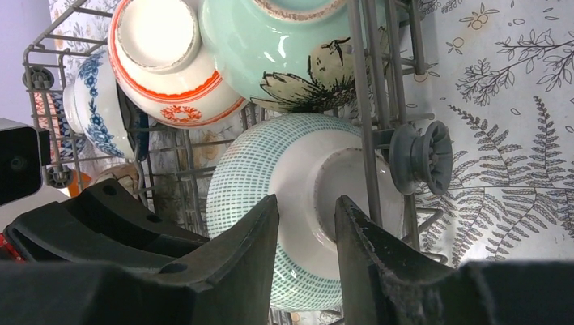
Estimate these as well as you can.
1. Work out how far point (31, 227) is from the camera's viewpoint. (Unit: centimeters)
17.0 centimeters, roughly.
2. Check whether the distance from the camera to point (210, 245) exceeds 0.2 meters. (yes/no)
No
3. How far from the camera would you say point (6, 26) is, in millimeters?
Somewhere near 615 millimeters.
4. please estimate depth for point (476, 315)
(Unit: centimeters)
Depth: 3.1 centimeters.
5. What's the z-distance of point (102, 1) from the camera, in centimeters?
I'd estimate 47.7 centimeters.
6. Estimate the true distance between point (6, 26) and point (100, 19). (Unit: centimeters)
approx 25.5 centimeters
